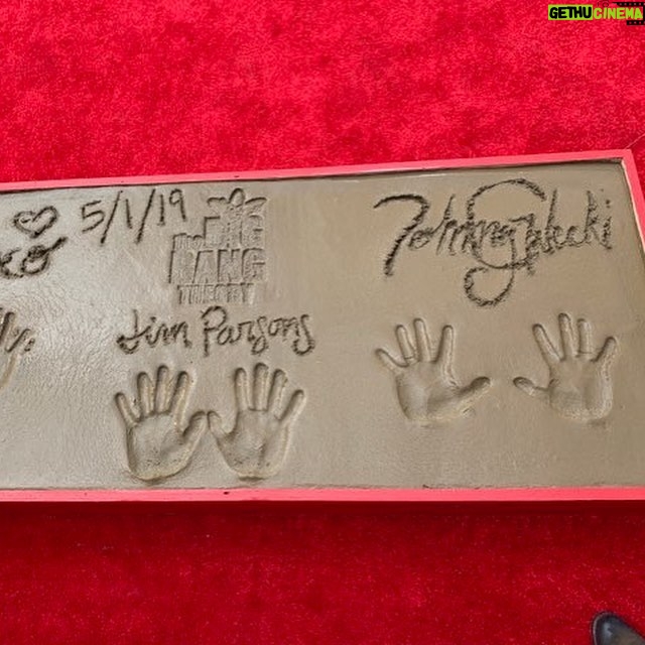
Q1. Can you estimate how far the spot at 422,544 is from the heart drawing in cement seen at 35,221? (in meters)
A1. 0.92

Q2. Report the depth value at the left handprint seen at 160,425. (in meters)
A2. 1.77

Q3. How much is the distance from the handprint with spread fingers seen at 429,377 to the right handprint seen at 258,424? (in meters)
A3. 0.30

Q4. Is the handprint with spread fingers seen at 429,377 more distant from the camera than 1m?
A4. Yes

